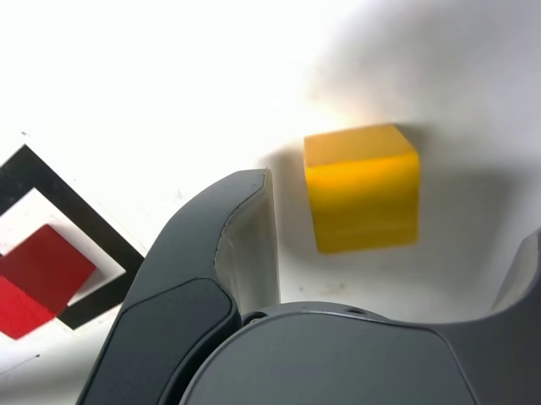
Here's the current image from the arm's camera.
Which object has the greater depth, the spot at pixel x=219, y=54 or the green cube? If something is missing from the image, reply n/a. n/a
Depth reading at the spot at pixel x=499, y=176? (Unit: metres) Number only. 0.157
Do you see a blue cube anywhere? no
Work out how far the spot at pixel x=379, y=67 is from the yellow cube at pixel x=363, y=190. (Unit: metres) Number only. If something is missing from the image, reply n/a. 0.055
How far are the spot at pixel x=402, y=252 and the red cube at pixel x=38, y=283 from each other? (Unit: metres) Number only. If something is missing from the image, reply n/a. 0.197
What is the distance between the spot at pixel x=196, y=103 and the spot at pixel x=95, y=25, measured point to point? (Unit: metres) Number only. 0.052
